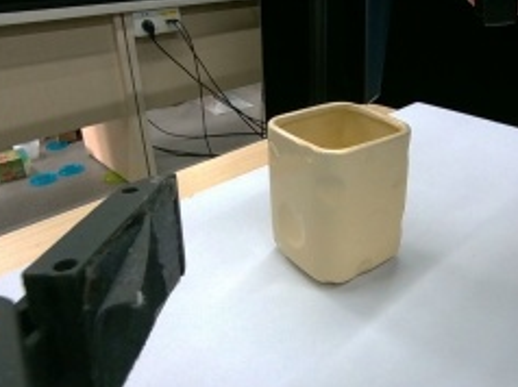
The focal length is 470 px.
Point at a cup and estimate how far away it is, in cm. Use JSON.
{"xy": [338, 192], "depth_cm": 30.5}
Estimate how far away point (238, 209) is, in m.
0.446
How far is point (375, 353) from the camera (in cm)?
29.3
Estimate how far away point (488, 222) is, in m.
0.428
